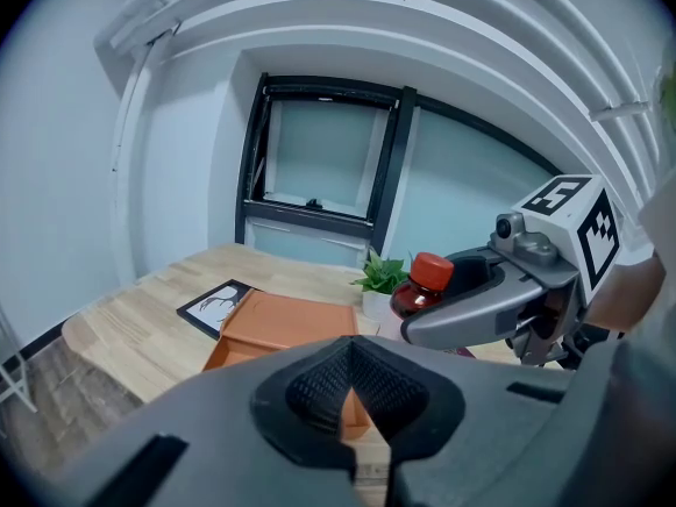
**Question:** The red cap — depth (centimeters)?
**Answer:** 11.9 cm.

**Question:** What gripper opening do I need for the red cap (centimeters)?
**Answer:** 3.0 cm.

